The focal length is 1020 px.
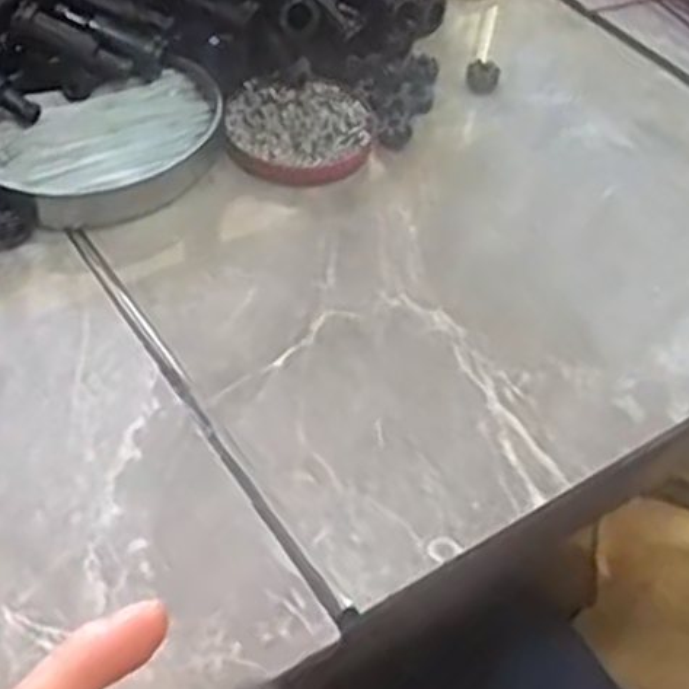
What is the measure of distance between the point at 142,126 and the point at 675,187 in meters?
0.284

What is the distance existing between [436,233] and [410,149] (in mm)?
61

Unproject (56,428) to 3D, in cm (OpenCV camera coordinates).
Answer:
(-12.0, 3.5, 42.0)

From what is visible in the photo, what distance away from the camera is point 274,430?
0.434 metres

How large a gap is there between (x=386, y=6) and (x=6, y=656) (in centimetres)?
41.9

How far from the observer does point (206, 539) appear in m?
0.398

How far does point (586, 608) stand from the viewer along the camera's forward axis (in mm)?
605

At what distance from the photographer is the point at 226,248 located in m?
0.496

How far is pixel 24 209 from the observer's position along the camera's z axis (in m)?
0.489

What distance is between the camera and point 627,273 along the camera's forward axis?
1.697 feet

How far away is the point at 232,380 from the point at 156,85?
0.644ft

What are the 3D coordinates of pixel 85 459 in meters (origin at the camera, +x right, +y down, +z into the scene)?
(-0.105, 0.047, 0.412)

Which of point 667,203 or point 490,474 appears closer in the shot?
point 490,474

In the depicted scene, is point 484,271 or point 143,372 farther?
point 484,271

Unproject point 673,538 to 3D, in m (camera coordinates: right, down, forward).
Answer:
(0.169, 0.100, 0.562)

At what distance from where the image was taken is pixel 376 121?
0.560 metres

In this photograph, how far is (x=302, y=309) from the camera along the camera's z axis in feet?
1.564

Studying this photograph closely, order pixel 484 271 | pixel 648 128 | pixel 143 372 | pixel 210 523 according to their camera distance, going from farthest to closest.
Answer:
pixel 648 128, pixel 484 271, pixel 143 372, pixel 210 523

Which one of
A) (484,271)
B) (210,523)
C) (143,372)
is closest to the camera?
(210,523)

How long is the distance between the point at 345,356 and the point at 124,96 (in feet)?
0.644

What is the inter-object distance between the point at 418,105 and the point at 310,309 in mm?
164

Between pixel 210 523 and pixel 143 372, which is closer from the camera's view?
pixel 210 523

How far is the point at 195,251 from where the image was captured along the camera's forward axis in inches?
19.42
